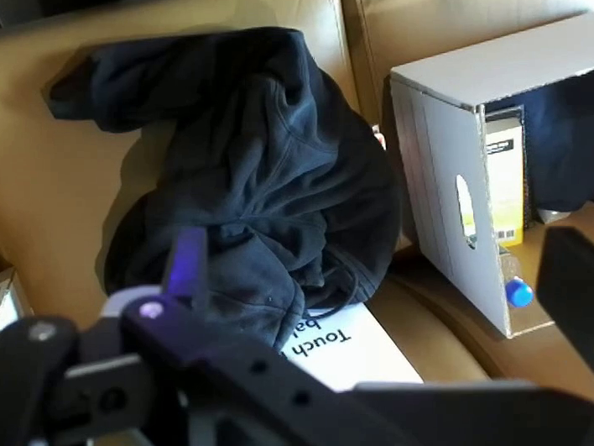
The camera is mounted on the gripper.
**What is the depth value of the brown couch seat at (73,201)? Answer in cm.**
Somewhere near 85.1 centimeters.

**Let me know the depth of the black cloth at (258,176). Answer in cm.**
Its depth is about 75.3 centimeters.

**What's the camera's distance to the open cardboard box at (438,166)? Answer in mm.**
838 millimeters from the camera.

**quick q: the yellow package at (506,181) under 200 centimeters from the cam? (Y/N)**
Y

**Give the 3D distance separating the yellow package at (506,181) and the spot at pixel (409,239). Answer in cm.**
They're about 19.9 centimeters apart.

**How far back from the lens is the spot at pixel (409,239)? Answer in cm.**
It's 102.9 centimeters away.

